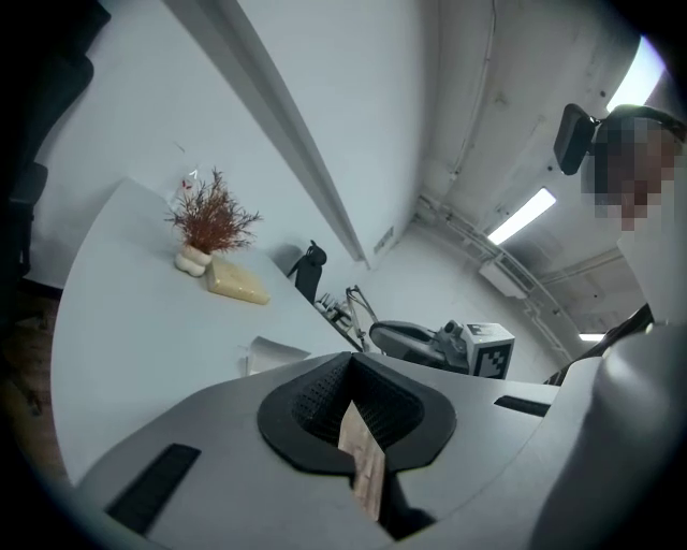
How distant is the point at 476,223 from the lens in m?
2.468

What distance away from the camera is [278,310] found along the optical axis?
62.0cm

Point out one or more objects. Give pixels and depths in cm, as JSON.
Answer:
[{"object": "dried red plant", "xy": [212, 214], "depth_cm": 31.4}]

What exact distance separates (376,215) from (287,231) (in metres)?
1.164

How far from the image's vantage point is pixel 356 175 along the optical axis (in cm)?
121.3

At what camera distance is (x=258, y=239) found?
109.1 cm

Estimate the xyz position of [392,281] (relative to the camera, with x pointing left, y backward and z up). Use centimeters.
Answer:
(-92.8, -336.6, -15.7)

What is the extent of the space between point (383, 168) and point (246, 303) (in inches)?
63.57

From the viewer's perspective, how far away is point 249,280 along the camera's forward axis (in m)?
0.529

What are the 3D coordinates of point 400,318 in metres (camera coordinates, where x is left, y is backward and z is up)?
(-1.063, -3.153, -0.893)

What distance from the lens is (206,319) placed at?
0.303 meters

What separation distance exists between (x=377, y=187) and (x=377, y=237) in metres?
1.004

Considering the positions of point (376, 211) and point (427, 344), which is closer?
point (427, 344)

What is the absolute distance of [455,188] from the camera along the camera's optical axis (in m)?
2.216

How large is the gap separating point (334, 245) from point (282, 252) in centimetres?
75.5

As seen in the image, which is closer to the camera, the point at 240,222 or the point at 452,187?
the point at 240,222

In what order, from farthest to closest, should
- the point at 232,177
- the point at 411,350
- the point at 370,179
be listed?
1. the point at 370,179
2. the point at 232,177
3. the point at 411,350

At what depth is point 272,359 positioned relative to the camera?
35.4cm
